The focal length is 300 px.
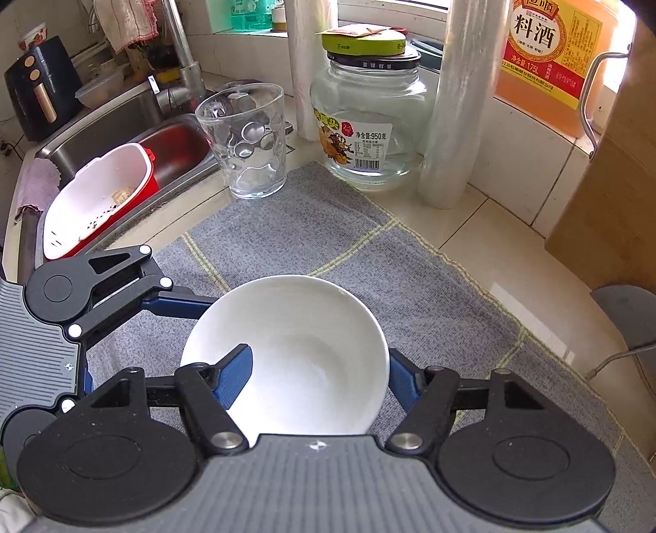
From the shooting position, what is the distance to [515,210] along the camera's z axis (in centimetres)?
26.2

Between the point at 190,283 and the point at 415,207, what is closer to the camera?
the point at 190,283

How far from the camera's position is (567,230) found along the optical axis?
156mm

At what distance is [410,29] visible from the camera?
0.984 ft

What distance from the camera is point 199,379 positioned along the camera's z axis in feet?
0.271

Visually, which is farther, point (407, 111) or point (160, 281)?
point (407, 111)

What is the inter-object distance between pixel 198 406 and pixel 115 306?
0.102 m

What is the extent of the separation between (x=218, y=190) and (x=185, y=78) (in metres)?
0.268

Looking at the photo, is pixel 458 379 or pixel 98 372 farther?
pixel 98 372

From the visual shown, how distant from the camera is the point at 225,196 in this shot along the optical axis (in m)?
0.296

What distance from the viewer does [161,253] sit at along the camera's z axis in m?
0.257

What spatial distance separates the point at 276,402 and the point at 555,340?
22.1 centimetres

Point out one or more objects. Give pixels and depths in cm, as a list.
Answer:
- glossy white ceramic bowl (295, 353): 16.0 cm

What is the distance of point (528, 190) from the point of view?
0.236 meters

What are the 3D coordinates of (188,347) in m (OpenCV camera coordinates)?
(-0.065, 0.035, 0.144)

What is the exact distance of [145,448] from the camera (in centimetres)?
4.8

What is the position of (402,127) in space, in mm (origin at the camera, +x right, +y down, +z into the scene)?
(73, -130, 230)

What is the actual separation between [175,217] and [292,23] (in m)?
0.236
